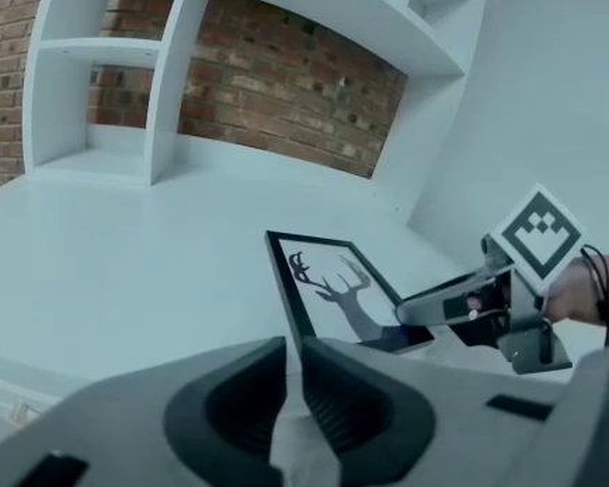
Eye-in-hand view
What distance separates the surface at column 225, row 108 from the camera?
Answer:
0.556m.
How far is the surface at column 458, row 208 from me, looking through this camera?
Answer:
0.756m.
Camera-wise, the surface at column 368, row 264 or the surface at column 257, row 163, which is closer?
Answer:
The surface at column 368, row 264.
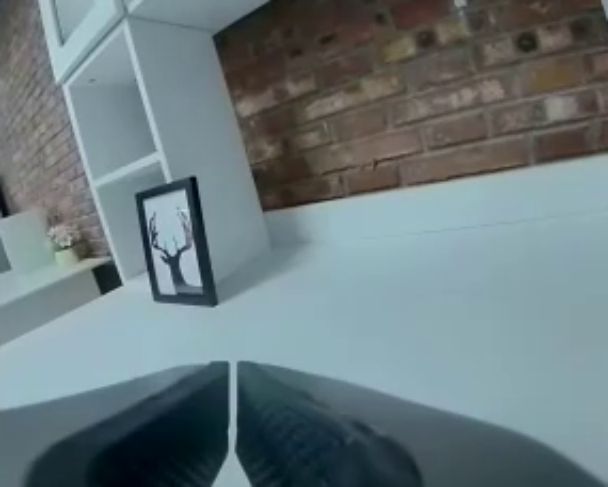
What distance separates the surface at column 16, row 366 from the camera?
Answer:
0.366m.
How far is the surface at column 9, row 33 from me, looking through this camera?
Answer:
1.094m.
Camera-wise, the surface at column 436, row 24 or the surface at column 13, row 317, which is closer?
Answer:
The surface at column 436, row 24.
